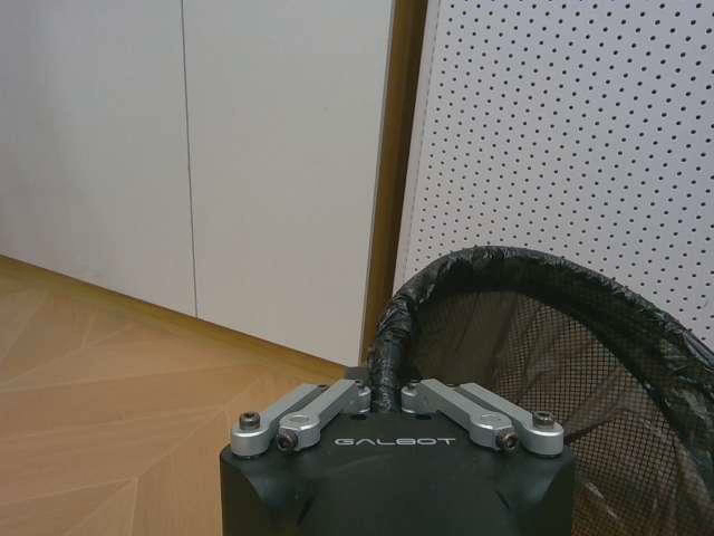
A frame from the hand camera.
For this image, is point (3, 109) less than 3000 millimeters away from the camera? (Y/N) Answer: Y
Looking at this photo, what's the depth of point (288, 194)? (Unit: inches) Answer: Point (288, 194) sits 31.3 inches from the camera.
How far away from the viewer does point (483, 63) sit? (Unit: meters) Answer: From where the picture was taken, point (483, 63) is about 0.579 meters away.
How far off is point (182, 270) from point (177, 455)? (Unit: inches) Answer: Going straight from point (177, 455) to point (182, 270) covers 16.0 inches.
